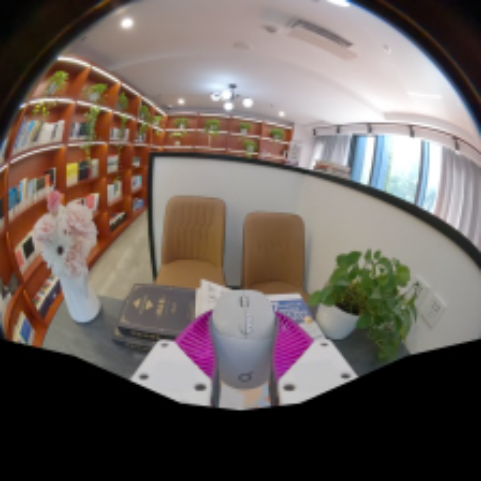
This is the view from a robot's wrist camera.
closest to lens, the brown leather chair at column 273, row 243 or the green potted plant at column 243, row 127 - The brown leather chair
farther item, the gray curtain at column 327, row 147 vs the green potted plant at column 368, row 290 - The gray curtain
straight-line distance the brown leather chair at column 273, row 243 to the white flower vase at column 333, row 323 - 68.4cm
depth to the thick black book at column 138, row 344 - 34.3cm
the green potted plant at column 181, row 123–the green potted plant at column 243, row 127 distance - 150.6cm
